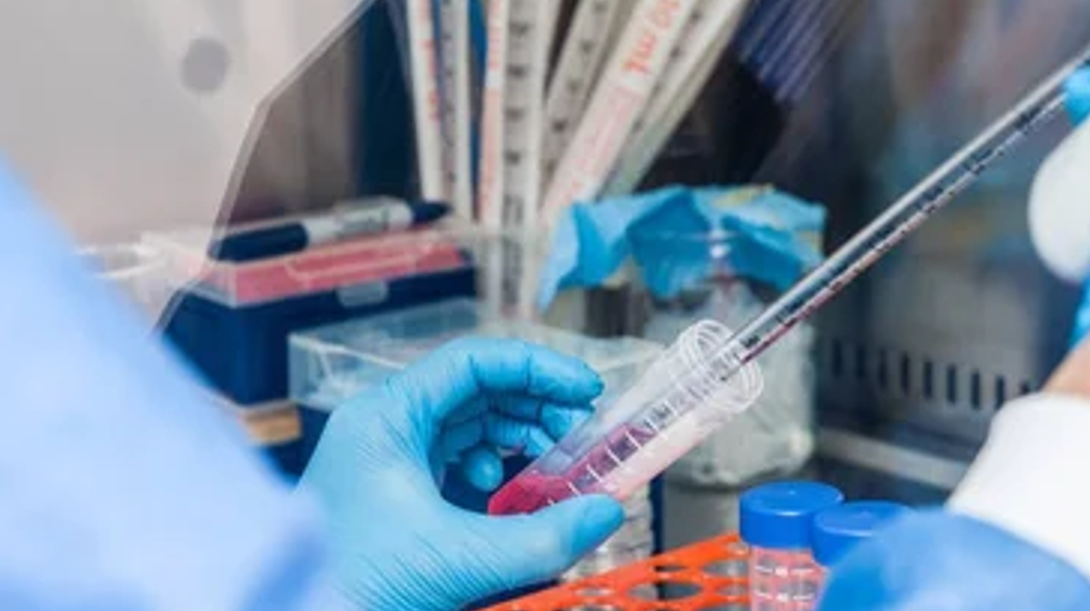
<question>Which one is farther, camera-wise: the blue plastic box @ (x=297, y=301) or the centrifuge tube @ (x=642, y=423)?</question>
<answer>The blue plastic box lies farther out.</answer>
